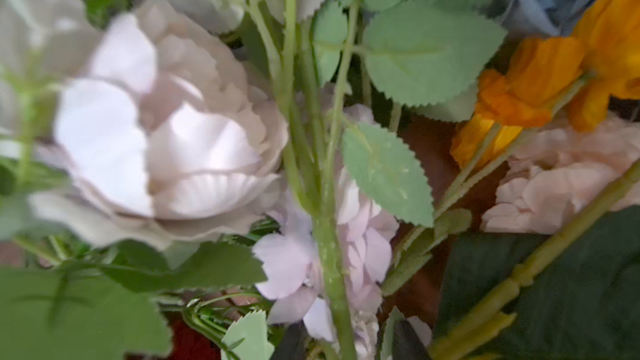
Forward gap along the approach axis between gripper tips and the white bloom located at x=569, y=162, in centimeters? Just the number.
6.1

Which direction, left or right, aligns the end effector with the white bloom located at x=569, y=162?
right

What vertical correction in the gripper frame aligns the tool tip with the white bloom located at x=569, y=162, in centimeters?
up by 2.8

